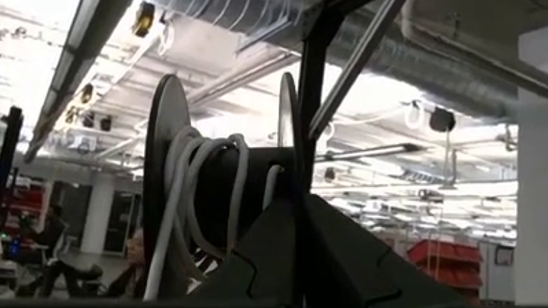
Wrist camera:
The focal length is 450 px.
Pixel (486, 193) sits 4.6 meters from the camera.
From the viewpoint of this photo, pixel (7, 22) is 3.9 meters away.
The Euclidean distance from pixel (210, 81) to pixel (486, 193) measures 3.1 meters.
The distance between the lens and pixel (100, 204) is 5.4 meters.
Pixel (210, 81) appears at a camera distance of 4.8 meters.
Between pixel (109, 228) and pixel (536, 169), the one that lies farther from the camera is pixel (109, 228).
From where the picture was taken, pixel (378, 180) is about 5.4 meters away.
